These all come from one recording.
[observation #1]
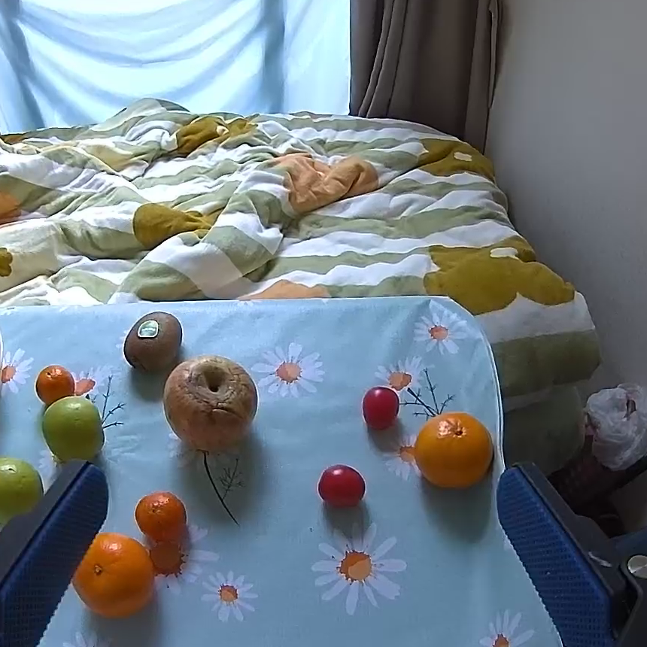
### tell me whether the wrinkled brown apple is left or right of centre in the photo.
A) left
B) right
A

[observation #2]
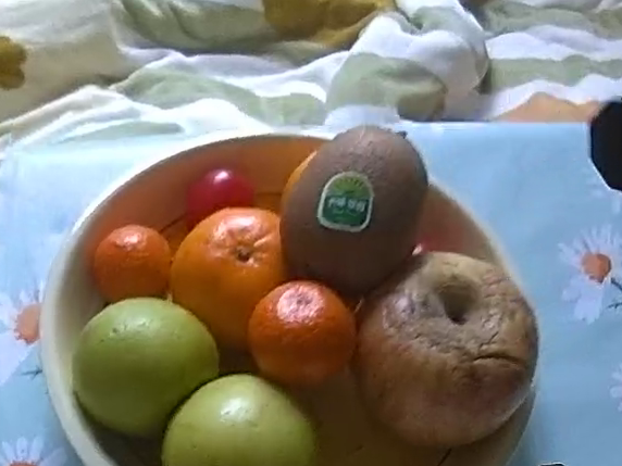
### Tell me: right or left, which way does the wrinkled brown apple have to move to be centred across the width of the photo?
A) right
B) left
B

